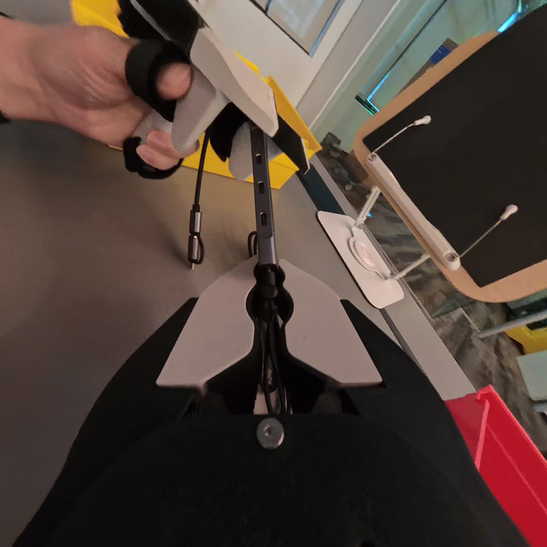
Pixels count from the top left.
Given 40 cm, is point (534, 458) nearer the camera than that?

yes

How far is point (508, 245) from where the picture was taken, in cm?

28.5 cm

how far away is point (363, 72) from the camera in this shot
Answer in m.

2.843 m

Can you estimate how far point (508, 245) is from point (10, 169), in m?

0.518 m

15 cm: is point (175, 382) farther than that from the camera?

no

